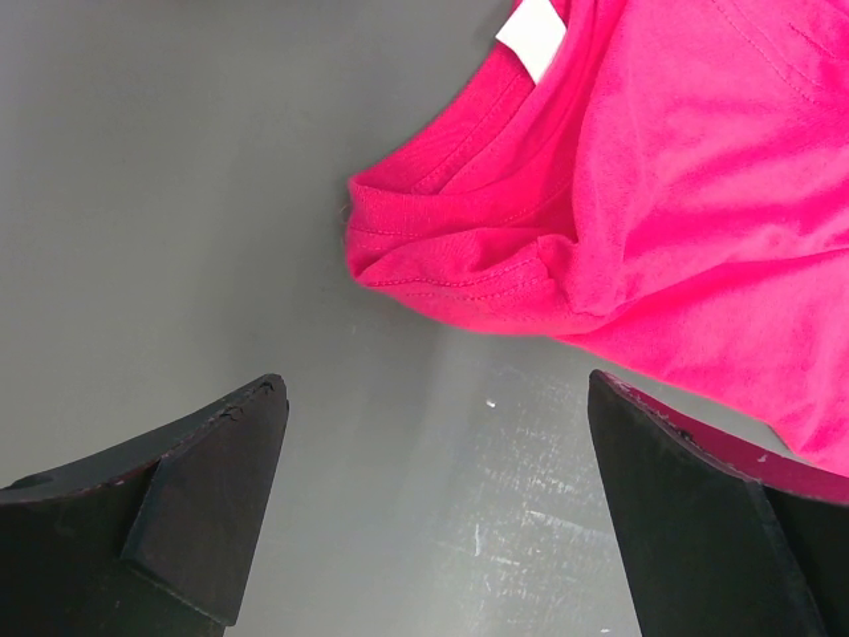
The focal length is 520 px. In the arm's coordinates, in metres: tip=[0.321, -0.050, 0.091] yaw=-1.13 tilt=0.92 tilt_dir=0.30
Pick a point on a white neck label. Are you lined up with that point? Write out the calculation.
White neck label: pixel (535, 29)
Spot straight below the gripper: (405, 371)
Error right in the image ~ 0.051 m
Error up in the image ~ 0.141 m
Image right, in the arm's axes = (cos(yaw), sin(yaw)) = (cos(-1.13), sin(-1.13)) = (0.427, -0.904)
Image up, in the arm's axes = (-sin(yaw), cos(yaw)) = (0.904, 0.427)
Move = error right * image right + error up * image up = 0.051 * (0.427, -0.904) + 0.141 * (0.904, 0.427) = (0.149, 0.014) m
Goal = tip + move = (0.321, -0.050) + (0.149, 0.014) = (0.470, -0.036) m
Distance to move = sqrt(0.149**2 + 0.014**2) = 0.150 m
Lined up (within 0.02 m)? 0.150 >= 0.02, so no
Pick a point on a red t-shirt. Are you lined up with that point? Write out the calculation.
Red t-shirt: pixel (641, 209)
Spot straight below the gripper: (405, 371)
Error right in the image ~ 0.102 m
Error up in the image ~ 0.070 m
Image right, in the arm's axes = (cos(yaw), sin(yaw)) = (cos(-1.13), sin(-1.13)) = (0.427, -0.904)
Image up, in the arm's axes = (-sin(yaw), cos(yaw)) = (0.904, 0.427)
Move = error right * image right + error up * image up = 0.102 * (0.427, -0.904) + 0.070 * (0.904, 0.427) = (0.107, -0.062) m
Goal = tip + move = (0.321, -0.050) + (0.107, -0.062) = (0.428, -0.112) m
Distance to move = sqrt(0.107**2 + (-0.062)**2) = 0.124 m
Lined up (within 0.02 m)? 0.124 >= 0.02, so no
